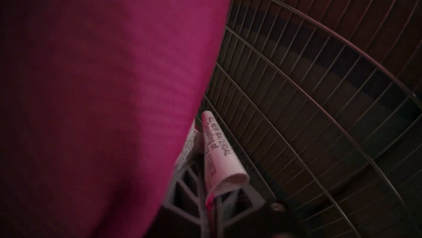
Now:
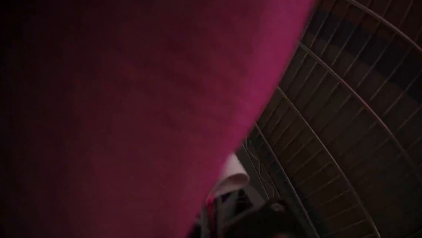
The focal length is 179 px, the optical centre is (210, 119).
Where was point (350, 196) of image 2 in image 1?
[287, 151]
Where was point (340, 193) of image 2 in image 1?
[281, 151]
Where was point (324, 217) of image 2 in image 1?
[273, 175]
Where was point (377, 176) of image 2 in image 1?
[304, 131]
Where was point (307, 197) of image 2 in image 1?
[259, 161]
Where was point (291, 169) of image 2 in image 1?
[243, 141]
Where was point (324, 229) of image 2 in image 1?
[276, 185]
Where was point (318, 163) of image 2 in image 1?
[261, 130]
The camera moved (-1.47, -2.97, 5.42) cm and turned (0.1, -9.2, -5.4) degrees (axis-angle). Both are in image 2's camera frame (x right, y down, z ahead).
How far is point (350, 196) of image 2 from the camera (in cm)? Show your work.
Match in image 1: (287, 151)
Lens distortion: too large to triangulate
Estimated depth ≈ 18.7 cm
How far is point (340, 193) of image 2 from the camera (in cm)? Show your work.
Match in image 1: (281, 151)
Lens distortion: too large to triangulate
Estimated depth ≈ 19.9 cm
